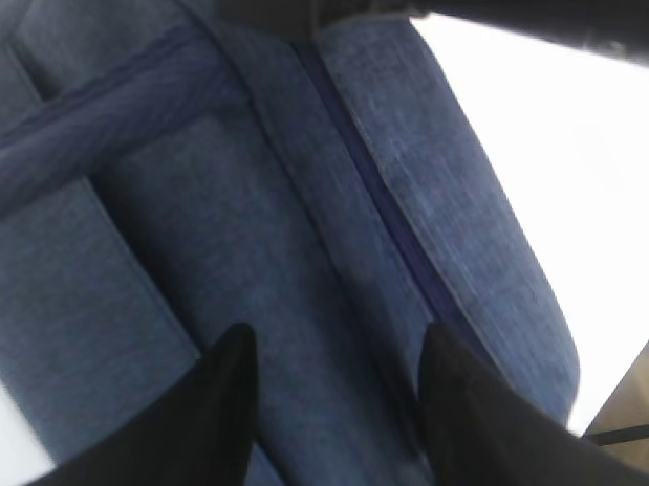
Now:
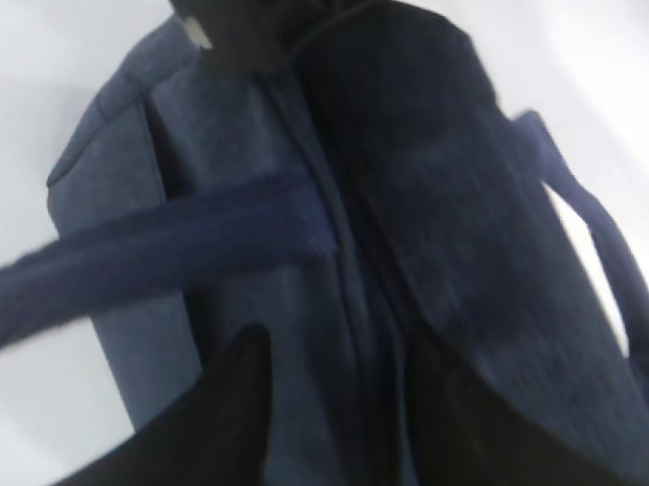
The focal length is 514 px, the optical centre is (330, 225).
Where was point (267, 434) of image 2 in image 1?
on the gripper
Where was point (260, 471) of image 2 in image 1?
on the gripper
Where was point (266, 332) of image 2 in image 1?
on the gripper
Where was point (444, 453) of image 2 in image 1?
on the gripper
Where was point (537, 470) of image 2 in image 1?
on the gripper
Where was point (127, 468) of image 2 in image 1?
on the gripper
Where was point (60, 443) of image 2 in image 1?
out of view
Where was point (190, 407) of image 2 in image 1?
on the gripper
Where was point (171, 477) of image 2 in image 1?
on the gripper
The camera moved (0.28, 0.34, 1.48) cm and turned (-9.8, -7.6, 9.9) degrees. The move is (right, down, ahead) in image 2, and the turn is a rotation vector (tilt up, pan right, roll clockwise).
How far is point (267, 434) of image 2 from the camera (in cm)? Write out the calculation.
In image 1: it moves with the camera, so can't triangulate
Depth by eye ≈ 10.7 cm
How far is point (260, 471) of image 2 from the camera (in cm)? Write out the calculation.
In image 1: it moves with the camera, so can't triangulate
Depth by eye ≈ 10.0 cm
